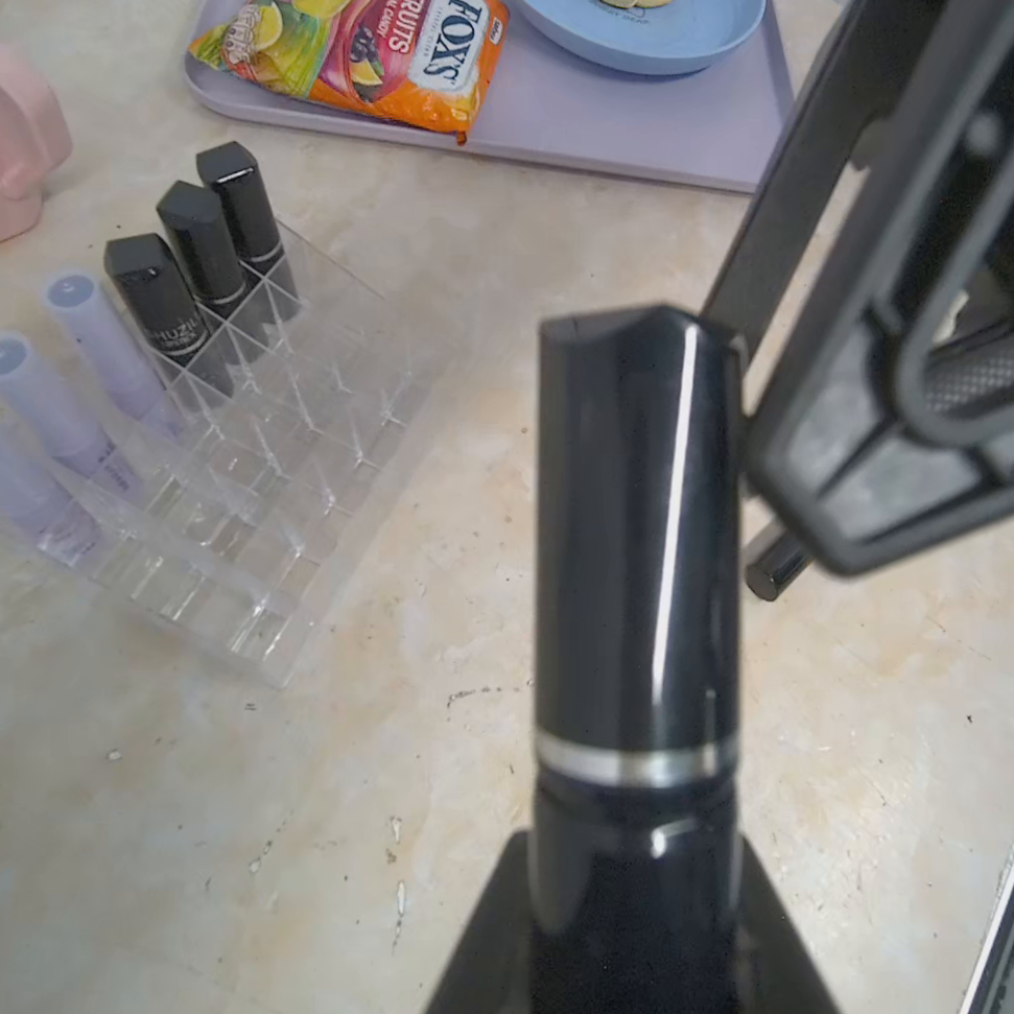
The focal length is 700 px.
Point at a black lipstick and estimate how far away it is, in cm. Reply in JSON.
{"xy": [139, 263], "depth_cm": 22.6}
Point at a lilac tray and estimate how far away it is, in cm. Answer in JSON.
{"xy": [578, 115], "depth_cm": 43.7}
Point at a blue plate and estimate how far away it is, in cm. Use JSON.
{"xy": [676, 37], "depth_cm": 48.0}
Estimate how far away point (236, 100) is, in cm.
38.3
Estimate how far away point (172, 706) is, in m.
0.256
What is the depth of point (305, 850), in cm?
24.5
